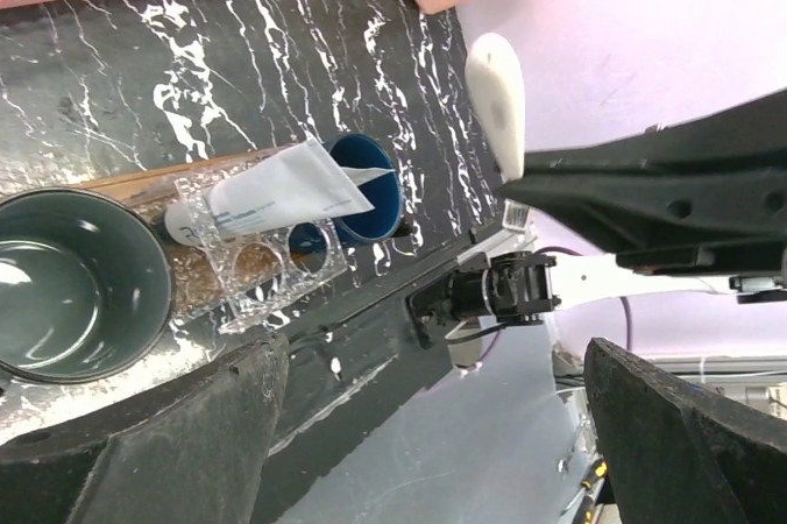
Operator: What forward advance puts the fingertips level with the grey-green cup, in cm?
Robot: 10.5
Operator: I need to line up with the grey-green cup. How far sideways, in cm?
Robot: left 21.5
